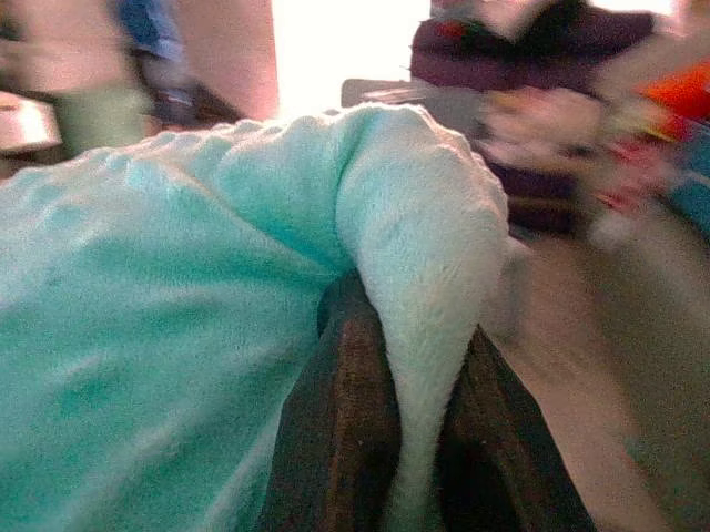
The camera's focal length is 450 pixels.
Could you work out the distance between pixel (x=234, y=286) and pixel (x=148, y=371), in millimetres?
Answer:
about 25 millimetres
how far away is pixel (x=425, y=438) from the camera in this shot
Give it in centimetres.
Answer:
about 6.1 centimetres
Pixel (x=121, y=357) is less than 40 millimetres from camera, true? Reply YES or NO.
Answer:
NO
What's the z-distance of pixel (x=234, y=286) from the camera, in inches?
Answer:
about 4.1 inches
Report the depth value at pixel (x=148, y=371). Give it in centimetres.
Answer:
about 9.0 centimetres
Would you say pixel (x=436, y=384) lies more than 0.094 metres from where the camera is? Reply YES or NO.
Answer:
NO
